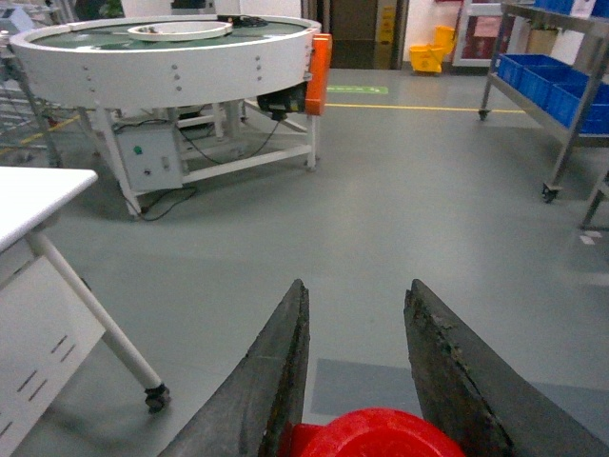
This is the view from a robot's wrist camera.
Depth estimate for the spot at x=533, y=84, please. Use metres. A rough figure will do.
2.45 metres
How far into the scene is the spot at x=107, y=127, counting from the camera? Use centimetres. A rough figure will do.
172 centimetres
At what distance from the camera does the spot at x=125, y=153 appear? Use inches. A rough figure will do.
71 inches
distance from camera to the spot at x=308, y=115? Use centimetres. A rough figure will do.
223 centimetres
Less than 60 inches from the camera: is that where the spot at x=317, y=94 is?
no
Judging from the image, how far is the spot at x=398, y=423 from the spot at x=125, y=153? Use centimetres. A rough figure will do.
201 centimetres
